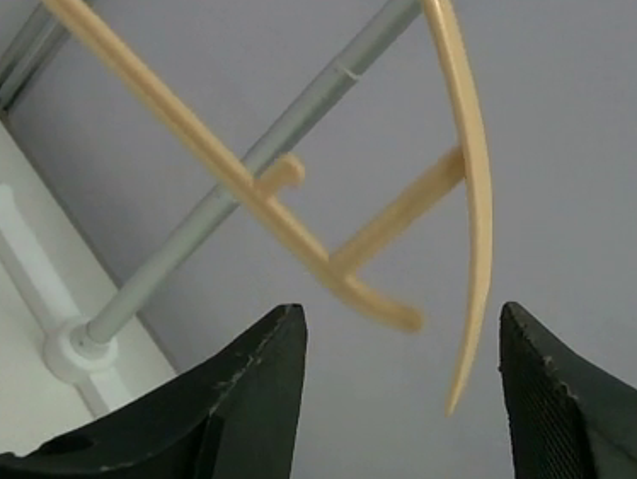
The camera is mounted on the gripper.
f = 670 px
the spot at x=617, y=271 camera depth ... 53.0 cm
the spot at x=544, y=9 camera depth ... 52.6 cm
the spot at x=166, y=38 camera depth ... 69.8 cm
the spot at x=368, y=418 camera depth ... 66.8 cm
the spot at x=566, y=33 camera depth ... 52.0 cm
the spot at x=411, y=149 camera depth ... 59.8 cm
